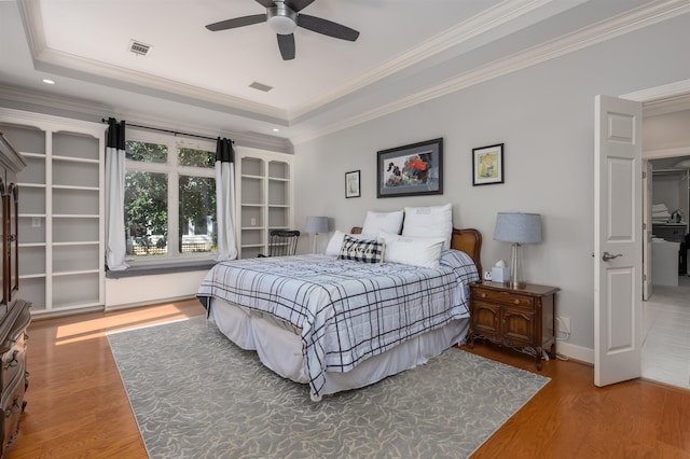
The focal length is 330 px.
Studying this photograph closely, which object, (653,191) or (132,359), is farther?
(653,191)

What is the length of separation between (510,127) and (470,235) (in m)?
1.12

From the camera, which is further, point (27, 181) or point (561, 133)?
point (27, 181)

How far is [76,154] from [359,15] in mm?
3946

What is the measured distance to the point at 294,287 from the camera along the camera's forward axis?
2.33 metres

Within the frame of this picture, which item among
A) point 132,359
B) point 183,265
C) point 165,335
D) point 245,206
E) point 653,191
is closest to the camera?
point 132,359

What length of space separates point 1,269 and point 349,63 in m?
3.30

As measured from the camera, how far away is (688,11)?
2287 millimetres

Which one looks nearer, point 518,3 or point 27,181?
point 518,3

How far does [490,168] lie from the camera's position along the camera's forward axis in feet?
10.9

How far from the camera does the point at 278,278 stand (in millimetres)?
2572

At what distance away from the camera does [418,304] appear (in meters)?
2.66

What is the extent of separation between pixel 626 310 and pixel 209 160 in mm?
5507

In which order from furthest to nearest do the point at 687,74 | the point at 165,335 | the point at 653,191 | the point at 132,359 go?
the point at 653,191, the point at 165,335, the point at 132,359, the point at 687,74

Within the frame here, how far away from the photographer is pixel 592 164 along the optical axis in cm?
270

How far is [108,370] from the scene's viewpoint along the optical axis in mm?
2633

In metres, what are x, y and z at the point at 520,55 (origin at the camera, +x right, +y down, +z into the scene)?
(1.61, -1.60, 3.04)

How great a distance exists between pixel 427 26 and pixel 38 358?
4457 millimetres

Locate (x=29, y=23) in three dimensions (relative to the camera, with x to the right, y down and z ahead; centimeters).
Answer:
(-264, -173, 276)

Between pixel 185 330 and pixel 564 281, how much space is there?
12.3ft

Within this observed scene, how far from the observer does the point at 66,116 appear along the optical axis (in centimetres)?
411

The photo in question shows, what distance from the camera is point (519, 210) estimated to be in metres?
3.12

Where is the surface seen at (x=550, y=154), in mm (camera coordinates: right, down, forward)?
(1826, -666, 2930)
